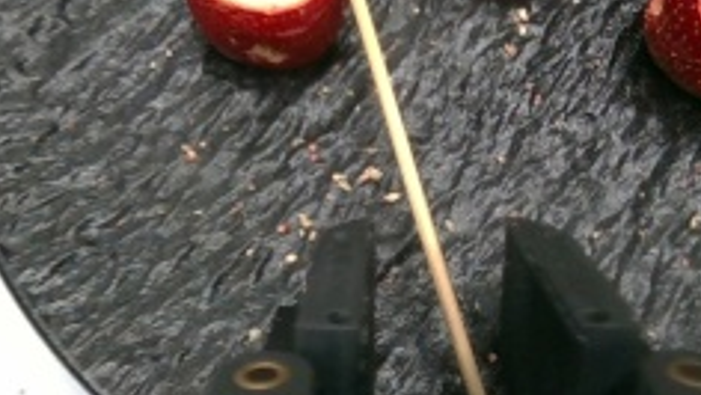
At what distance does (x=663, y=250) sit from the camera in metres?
0.117

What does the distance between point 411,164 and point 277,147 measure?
0.084 feet

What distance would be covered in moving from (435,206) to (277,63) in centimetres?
4.0

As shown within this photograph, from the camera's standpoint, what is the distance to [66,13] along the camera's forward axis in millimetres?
125

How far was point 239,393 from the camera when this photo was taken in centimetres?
6.5

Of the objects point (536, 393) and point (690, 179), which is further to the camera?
point (690, 179)

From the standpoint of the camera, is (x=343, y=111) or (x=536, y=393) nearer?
(x=536, y=393)

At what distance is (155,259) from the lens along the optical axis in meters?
0.113

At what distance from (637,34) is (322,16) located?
6.5cm

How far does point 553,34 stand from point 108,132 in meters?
0.089

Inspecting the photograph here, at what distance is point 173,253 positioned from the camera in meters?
0.114

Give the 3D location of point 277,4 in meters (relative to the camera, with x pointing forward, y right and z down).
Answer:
(0.114, -0.012, -0.033)

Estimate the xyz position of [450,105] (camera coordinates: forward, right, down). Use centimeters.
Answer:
(12.8, 2.0, -1.8)

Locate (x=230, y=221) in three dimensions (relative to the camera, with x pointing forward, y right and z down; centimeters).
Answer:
(11.8, -2.2, 0.4)

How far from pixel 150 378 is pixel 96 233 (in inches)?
1.08

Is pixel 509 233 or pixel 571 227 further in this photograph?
pixel 571 227

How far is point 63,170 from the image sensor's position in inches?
4.55

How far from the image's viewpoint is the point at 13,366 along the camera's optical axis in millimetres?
126

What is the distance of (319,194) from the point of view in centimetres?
12.2

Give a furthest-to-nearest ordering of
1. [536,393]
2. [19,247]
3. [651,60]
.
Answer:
[651,60]
[19,247]
[536,393]

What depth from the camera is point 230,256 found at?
0.378 ft

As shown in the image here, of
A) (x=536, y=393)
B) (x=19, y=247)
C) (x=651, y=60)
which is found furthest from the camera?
(x=651, y=60)
